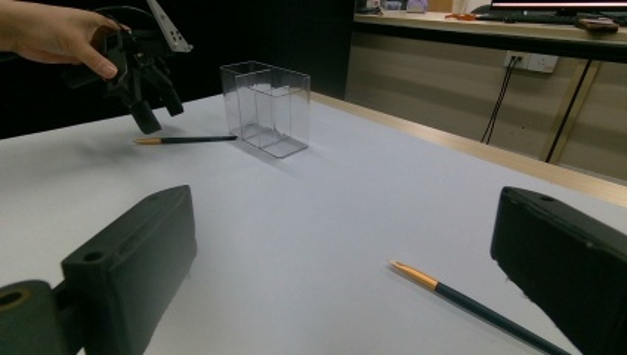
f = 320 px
Q1. What is the distance between the camera and the box near column 266, row 107? I need it in m. Format: JSON
A1. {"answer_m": 0.402}

Q2. Which is at less depth: the spot at pixel column 148, row 124 or the spot at pixel column 609, row 218? Format: JSON
A2. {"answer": "spot at pixel column 609, row 218"}

Q3. Tell me the distance from the camera to the spot at pixel column 129, row 256. I need it in m. Format: JSON
A3. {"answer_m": 0.060}

